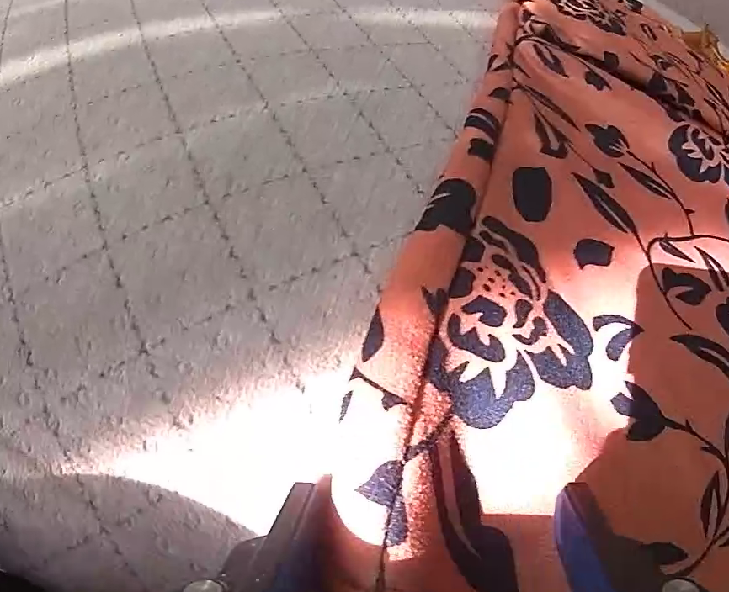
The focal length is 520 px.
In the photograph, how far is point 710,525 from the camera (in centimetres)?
12.7

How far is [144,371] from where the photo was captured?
0.393ft

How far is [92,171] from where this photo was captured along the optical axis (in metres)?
0.147

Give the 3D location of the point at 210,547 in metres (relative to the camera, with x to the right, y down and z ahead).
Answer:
(-0.036, 0.055, 0.102)

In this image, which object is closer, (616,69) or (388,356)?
(388,356)

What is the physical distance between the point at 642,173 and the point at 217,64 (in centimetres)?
19.2

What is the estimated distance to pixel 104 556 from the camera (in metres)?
0.095

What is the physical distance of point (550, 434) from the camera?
134 mm

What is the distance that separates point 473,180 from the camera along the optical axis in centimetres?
16.8

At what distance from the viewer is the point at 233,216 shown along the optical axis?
0.148 metres

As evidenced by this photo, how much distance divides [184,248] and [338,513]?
0.083 metres

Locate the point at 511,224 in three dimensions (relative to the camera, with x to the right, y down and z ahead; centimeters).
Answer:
(4.8, -2.5, 16.6)

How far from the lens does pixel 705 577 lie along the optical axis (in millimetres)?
118

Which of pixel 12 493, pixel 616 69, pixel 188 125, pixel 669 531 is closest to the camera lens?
pixel 12 493

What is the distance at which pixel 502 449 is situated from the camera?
12.8cm

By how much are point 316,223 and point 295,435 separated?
0.064 meters

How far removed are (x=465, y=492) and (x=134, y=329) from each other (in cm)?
9.5

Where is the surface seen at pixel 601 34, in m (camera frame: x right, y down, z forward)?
(0.136, -0.164, 0.261)

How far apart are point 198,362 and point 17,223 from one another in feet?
0.257

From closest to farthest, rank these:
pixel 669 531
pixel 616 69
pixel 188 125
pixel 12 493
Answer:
pixel 12 493 < pixel 669 531 < pixel 188 125 < pixel 616 69

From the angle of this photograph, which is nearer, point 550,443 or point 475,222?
point 550,443

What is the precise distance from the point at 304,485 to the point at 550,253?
0.362 feet

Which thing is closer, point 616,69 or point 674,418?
point 674,418
